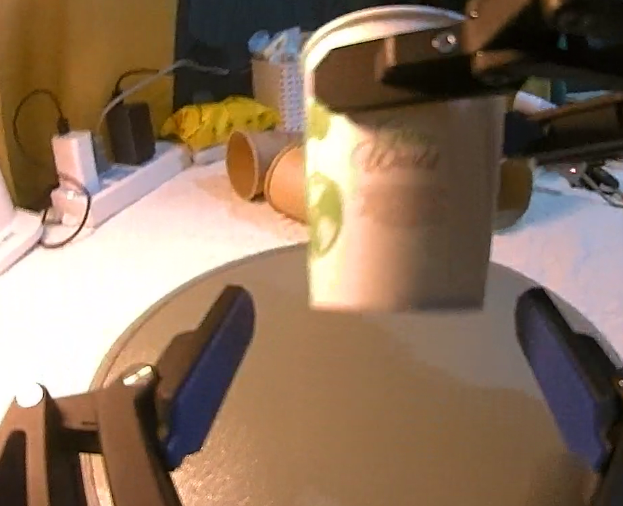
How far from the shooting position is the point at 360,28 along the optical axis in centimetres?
10.2

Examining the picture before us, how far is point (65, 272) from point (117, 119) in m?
0.196

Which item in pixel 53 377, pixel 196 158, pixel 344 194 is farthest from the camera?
pixel 196 158

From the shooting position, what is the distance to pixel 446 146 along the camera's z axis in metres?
0.098

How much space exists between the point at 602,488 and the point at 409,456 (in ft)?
0.481

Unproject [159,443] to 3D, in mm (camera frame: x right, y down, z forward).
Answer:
(-31, 38, 72)

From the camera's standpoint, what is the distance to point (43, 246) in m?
0.348

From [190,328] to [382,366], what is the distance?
124 mm

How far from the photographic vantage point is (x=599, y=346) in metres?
0.079

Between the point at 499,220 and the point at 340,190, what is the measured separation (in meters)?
0.306

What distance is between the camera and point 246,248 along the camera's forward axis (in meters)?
0.353

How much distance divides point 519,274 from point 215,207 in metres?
0.296

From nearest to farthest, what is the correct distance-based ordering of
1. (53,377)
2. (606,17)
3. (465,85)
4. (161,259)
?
(606,17) < (465,85) < (53,377) < (161,259)

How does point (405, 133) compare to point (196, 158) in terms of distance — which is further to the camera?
point (196, 158)

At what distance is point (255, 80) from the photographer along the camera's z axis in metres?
0.574

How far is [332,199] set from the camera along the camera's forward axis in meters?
0.109

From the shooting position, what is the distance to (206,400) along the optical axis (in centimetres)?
9.0

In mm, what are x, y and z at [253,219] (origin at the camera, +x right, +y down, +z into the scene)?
(-56, -31, 395)

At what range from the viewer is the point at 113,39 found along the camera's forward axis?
1.265 ft

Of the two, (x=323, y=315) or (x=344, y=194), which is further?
(x=323, y=315)

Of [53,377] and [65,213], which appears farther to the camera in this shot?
[65,213]

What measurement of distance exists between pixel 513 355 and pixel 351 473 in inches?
4.97

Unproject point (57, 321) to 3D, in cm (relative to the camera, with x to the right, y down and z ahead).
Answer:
(-18.9, 5.7, 26.3)
